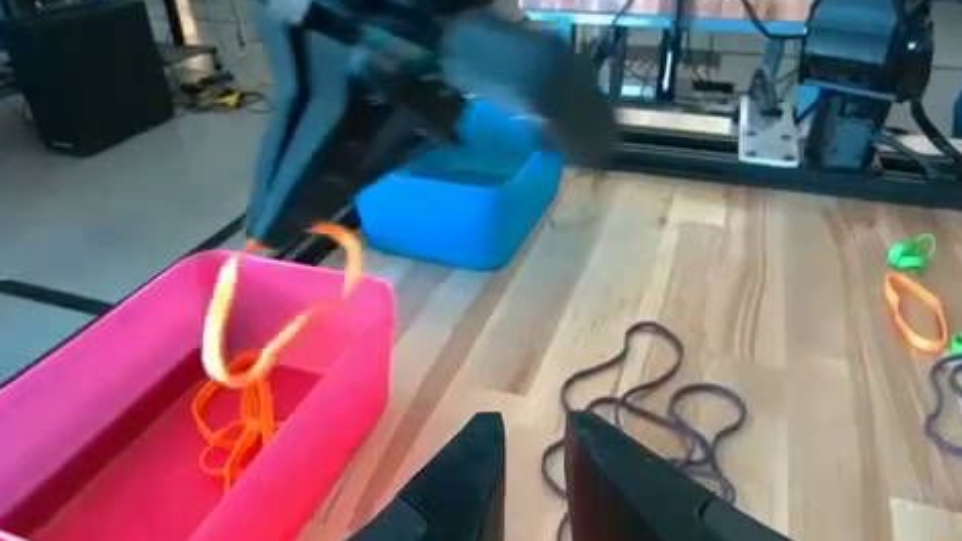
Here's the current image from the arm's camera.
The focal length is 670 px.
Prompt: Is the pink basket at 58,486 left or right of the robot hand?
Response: left

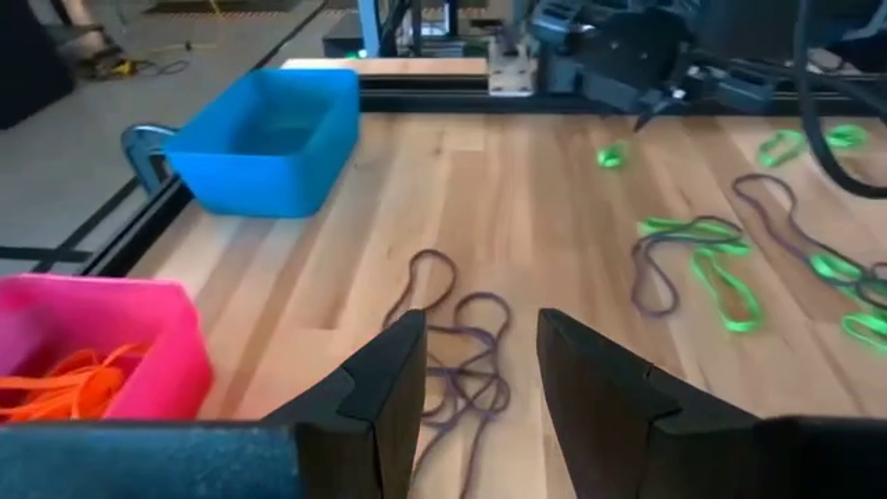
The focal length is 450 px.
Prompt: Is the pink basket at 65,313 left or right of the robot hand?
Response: left

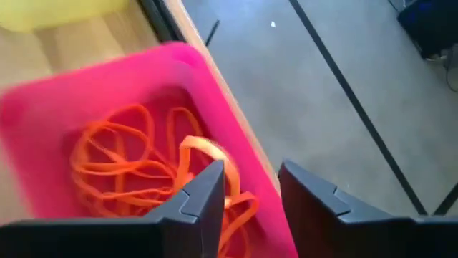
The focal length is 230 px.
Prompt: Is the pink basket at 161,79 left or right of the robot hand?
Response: left

